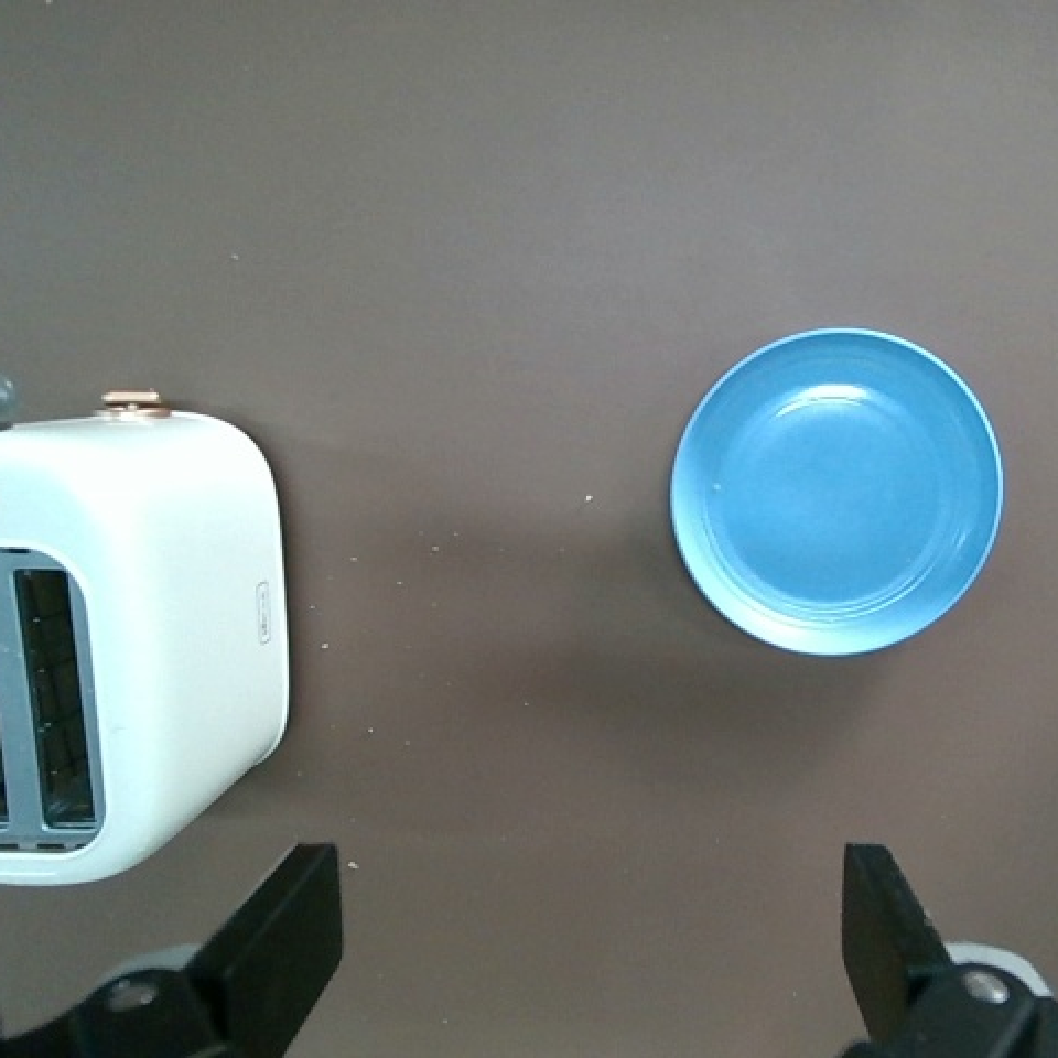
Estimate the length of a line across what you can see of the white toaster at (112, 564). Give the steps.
True size ≈ 25.7 cm
Endpoints: (112, 395), (112, 871)
Size in pixels = 871 - 395 = 476 px
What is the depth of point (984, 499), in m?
0.513
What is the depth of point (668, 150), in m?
0.502
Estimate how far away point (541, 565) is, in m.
0.547
